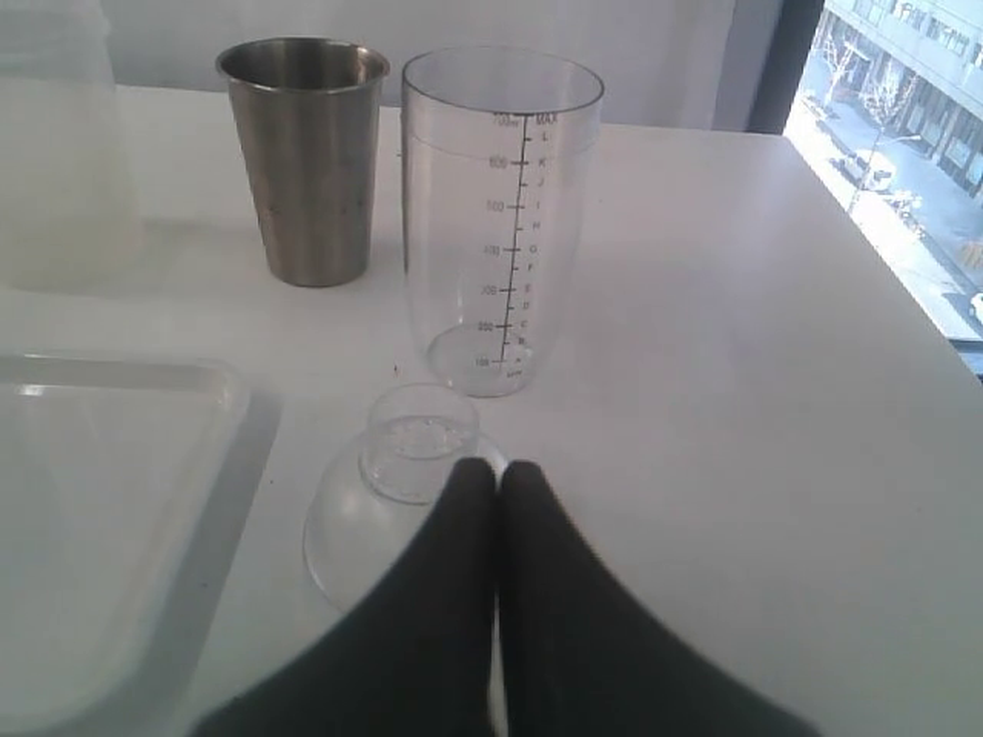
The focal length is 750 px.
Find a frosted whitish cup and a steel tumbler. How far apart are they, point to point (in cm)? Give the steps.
Frosted whitish cup: pixel (54, 154), depth ≈ 41.3 cm
Steel tumbler: pixel (304, 161), depth ≈ 40.9 cm
Gap in the image plane ≈ 13.5 cm
Depth gap = 41.3 - 40.9 = 0.4 cm
Total distance = √(gap in the image plane² + depth gap²) = √(13.5² + 0.4²) = 13.5 cm
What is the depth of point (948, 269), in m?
1.745
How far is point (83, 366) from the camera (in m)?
0.377
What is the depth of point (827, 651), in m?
0.284
